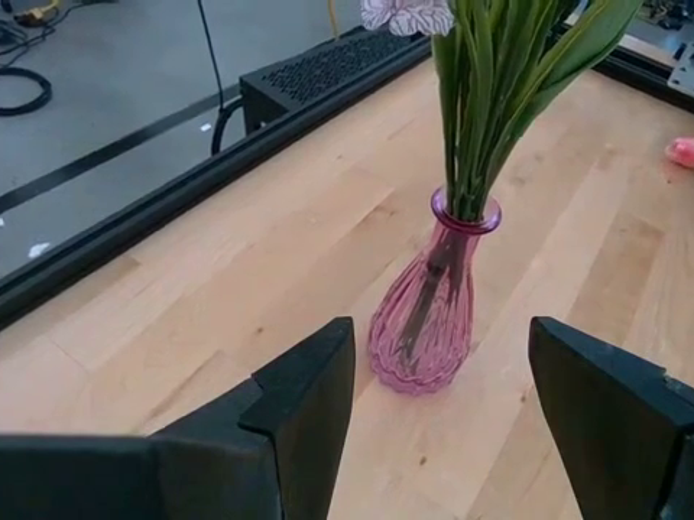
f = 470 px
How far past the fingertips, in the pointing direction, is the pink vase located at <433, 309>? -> 15.4 cm
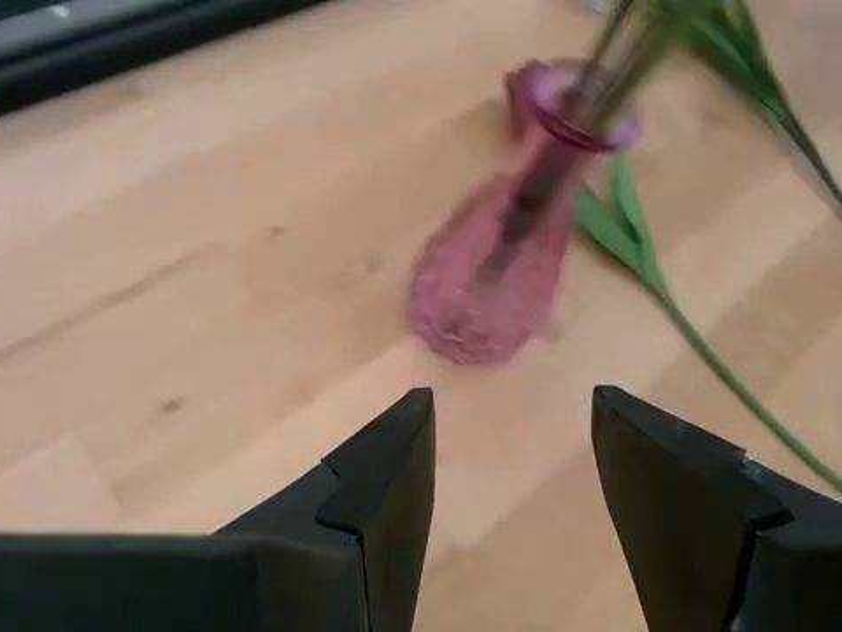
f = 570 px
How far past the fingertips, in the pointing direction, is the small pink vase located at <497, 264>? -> 12.3 cm
